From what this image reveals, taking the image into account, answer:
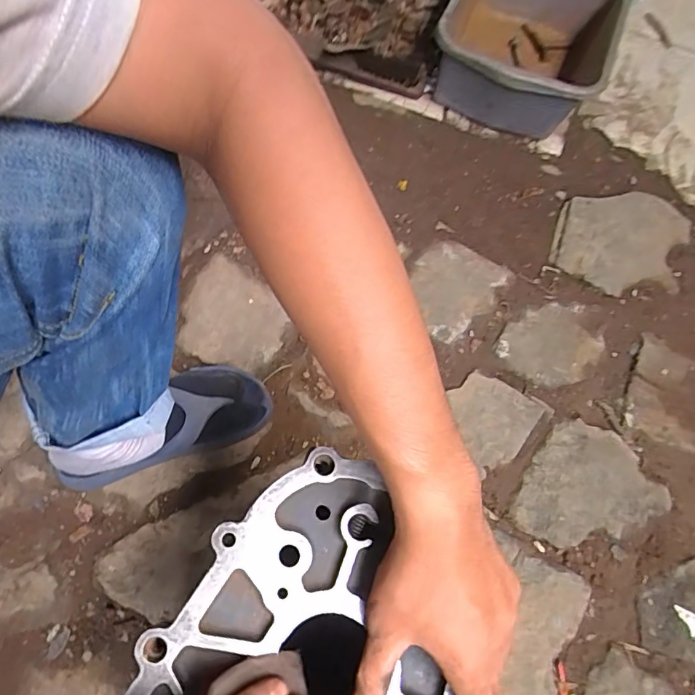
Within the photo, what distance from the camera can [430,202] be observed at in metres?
0.792

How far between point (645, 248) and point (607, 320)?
138 millimetres

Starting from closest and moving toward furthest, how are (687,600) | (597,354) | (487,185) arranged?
(687,600)
(597,354)
(487,185)

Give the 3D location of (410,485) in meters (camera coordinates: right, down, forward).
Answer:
(0.030, 0.071, 0.247)

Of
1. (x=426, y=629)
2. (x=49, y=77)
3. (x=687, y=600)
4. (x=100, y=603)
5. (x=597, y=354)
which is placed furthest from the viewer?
(x=597, y=354)

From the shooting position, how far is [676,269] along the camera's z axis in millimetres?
769

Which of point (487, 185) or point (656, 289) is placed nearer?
point (656, 289)

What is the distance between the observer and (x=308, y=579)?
0.288 metres

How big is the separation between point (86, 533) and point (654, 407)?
2.329ft

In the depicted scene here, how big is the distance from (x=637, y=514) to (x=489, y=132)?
24.28 inches

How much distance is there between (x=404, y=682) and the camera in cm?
28.5

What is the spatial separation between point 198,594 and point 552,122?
0.835m

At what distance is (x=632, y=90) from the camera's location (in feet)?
3.133

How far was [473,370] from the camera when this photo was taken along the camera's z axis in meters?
0.668

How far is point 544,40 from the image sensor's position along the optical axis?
982 millimetres

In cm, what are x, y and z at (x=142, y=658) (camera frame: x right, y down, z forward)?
(-11.6, 17.6, 25.0)

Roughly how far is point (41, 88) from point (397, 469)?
0.681ft

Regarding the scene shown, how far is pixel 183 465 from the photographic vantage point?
555 millimetres

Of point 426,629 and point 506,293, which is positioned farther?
point 506,293

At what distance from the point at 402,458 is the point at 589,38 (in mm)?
979

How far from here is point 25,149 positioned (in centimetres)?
15.6

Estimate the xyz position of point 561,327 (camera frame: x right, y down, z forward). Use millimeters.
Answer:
(284, -23, 715)

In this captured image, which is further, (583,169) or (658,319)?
(583,169)
